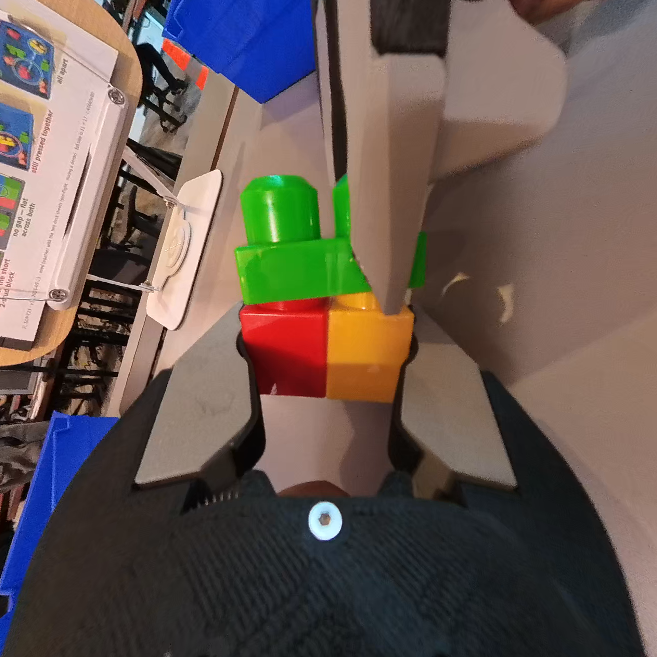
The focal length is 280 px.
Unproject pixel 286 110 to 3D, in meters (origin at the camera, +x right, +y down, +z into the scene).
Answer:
(-0.044, -0.226, 0.286)

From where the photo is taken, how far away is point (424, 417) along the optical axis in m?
0.074

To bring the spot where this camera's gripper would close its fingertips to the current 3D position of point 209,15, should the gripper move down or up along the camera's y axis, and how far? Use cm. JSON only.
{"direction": "up", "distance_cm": 24.5}

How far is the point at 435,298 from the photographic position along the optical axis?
0.479 feet

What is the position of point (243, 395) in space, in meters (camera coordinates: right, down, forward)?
(-0.025, 0.019, 0.080)

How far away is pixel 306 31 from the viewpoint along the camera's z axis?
0.226 m

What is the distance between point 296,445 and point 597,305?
0.176 meters

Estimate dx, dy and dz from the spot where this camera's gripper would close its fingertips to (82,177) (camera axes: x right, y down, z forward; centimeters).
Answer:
(-22.9, -12.7, 10.5)

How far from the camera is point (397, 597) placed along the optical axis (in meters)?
0.041

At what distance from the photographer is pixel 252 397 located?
0.260 ft

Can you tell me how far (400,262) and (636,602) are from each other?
0.419 feet

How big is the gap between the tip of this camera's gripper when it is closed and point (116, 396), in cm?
52.9

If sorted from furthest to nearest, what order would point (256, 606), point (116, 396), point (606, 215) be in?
point (116, 396) > point (606, 215) > point (256, 606)

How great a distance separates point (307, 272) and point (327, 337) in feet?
0.083

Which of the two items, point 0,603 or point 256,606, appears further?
point 0,603

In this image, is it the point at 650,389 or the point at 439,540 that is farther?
the point at 650,389

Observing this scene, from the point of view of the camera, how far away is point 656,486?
0.285ft

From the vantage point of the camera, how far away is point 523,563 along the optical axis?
4.5cm

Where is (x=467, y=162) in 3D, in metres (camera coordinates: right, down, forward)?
(0.038, -0.045, 0.075)

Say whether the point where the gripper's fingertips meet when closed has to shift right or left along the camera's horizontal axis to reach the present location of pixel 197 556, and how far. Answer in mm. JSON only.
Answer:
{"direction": "left", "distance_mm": 21}

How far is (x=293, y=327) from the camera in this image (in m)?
0.100

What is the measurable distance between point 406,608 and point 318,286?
0.254 feet

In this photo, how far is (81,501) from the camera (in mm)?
56

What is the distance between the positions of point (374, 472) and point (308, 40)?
13.21 inches

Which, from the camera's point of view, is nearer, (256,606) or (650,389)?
(256,606)

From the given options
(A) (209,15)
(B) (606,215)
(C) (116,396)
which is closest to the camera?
(B) (606,215)

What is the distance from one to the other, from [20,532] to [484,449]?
1.452ft
